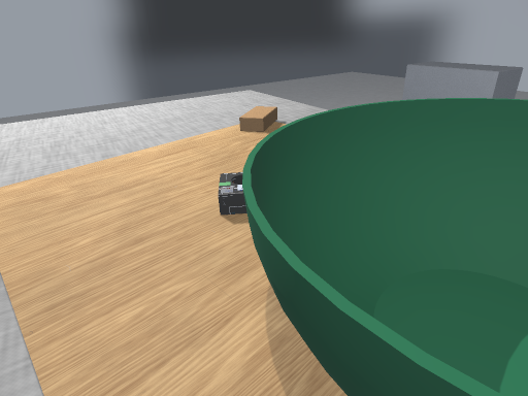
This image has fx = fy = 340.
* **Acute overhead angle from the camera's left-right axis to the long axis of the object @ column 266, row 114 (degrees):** 72
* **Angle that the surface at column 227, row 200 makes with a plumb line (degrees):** 0
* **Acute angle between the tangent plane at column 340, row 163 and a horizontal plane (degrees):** 67
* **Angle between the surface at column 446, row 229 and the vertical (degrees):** 44
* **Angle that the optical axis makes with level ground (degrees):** 27
